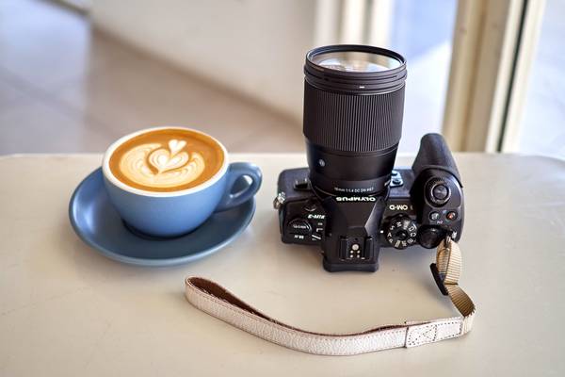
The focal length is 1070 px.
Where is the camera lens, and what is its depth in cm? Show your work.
Pixel: (352, 117)
Edges: (348, 194), (356, 45)
Apparent span = √((356 − 348)² + (194 − 45)²) = 149 px
True span ≈ 10.2 cm
Depth = focal length × true span ÷ apparent span = 1070 × 10.2 ÷ 149 = 73.2 cm
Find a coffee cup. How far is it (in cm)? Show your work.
Pixel: (173, 179)
Edges: (104, 177), (260, 181)
Apparent span = √((260 − 104)² + (181 − 177)²) = 156 px
True span ≈ 11.4 cm
Depth = focal length × true span ÷ apparent span = 1070 × 11.4 ÷ 156 = 78.2 cm
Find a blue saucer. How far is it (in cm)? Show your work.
Pixel: (146, 247)
Edges: (71, 219), (233, 239)
Apparent span = √((233 − 71)² + (239 − 219)²) = 163 px
True span ≈ 12.1 cm
Depth = focal length × true span ÷ apparent span = 1070 × 12.1 ÷ 163 = 79.4 cm
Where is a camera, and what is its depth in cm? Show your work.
Pixel: (364, 166)
Edges: (342, 45), (376, 270)
Apparent span = √((376 − 342)² + (270 − 45)²) = 228 px
True span ≈ 16.0 cm
Depth = focal length × true span ÷ apparent span = 1070 × 16.0 ÷ 228 = 75.1 cm
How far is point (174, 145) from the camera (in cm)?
80.8
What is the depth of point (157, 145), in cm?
80.8
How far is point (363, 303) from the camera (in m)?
0.739
